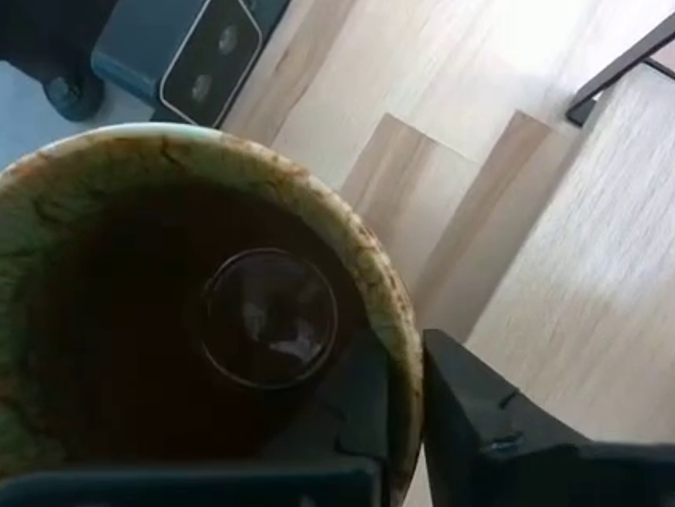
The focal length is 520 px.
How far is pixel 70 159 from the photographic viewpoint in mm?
88

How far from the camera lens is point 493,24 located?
0.201 metres

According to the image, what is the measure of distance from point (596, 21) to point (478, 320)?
5.13 inches

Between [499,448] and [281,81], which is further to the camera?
[281,81]

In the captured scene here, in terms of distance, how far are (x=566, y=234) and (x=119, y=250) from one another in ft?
0.414

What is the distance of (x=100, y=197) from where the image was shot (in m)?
0.107

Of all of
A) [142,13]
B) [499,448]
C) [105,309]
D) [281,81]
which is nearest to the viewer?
[499,448]

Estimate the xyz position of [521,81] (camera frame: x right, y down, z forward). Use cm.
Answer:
(7.2, -6.7, 20.0)

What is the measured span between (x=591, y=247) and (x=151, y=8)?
15.1 cm

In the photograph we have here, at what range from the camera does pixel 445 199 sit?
0.201m

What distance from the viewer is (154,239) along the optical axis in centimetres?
13.8

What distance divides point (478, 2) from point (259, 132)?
3.93 inches

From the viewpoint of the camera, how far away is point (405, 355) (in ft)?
0.288

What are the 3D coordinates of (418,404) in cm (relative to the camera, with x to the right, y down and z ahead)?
(1.4, 2.5, 8.6)

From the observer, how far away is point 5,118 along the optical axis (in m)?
1.132

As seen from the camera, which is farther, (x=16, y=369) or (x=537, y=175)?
(x=537, y=175)

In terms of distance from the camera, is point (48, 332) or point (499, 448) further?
point (48, 332)

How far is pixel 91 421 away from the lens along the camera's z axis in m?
0.130

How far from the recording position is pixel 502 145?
200 millimetres

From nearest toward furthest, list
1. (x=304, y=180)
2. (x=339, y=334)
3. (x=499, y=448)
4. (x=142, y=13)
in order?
1. (x=499, y=448)
2. (x=304, y=180)
3. (x=142, y=13)
4. (x=339, y=334)

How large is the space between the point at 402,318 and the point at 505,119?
5.52 inches

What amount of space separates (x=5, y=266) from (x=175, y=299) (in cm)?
6.5

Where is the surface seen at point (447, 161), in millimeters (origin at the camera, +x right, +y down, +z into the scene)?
(43, -36, 202)
